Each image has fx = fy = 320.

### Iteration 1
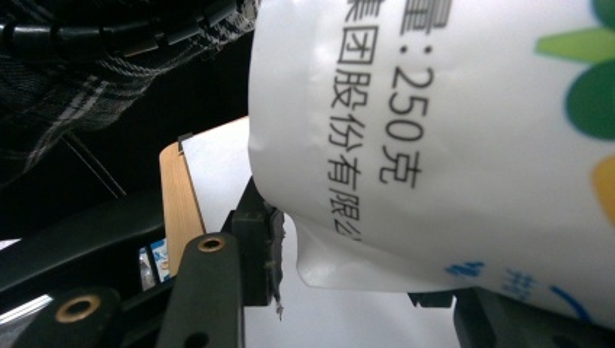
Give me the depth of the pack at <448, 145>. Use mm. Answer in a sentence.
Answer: From where the picture was taken, the pack at <448, 145> is about 49 mm away.
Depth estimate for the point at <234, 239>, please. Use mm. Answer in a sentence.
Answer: The range from the camera to the point at <234, 239> is 73 mm.
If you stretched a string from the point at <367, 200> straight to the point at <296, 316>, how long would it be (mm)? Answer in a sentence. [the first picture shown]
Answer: The straight-line distance between the point at <367, 200> and the point at <296, 316> is 144 mm.
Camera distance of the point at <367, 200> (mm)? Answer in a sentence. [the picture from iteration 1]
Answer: Looking through the camera, the point at <367, 200> is about 61 mm away.

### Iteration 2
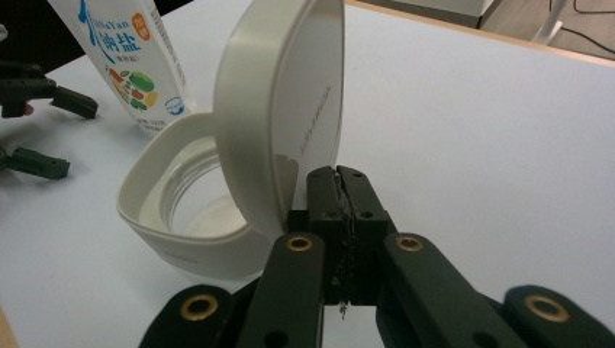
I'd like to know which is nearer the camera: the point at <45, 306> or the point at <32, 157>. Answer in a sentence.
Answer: Between the point at <45, 306> and the point at <32, 157>, the one that comes first in depth is the point at <45, 306>.
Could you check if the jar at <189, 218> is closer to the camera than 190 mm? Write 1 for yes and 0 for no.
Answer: 0
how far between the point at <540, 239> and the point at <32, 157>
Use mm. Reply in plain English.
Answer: Straight-line distance, the point at <540, 239> to the point at <32, 157>: 413 mm.
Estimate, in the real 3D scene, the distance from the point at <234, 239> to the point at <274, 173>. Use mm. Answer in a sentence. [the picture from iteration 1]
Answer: The 3D distance between the point at <234, 239> and the point at <274, 173> comes to 18 mm.
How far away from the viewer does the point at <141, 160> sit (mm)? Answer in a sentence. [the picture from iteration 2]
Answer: From where the picture was taken, the point at <141, 160> is about 157 mm away.
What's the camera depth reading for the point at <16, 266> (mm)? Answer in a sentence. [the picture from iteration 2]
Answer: Along the camera's viewing axis, the point at <16, 266> is 246 mm out.
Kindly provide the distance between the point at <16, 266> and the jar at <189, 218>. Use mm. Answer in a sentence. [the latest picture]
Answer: distance from the point at <16, 266> to the jar at <189, 218> is roughly 137 mm
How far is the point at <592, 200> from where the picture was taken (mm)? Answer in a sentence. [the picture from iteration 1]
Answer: Judging by eye, the point at <592, 200> is 41 mm from the camera.
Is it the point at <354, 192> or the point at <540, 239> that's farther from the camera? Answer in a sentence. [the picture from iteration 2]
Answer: When the point at <354, 192> and the point at <540, 239> are compared by camera distance, the farther is the point at <540, 239>.
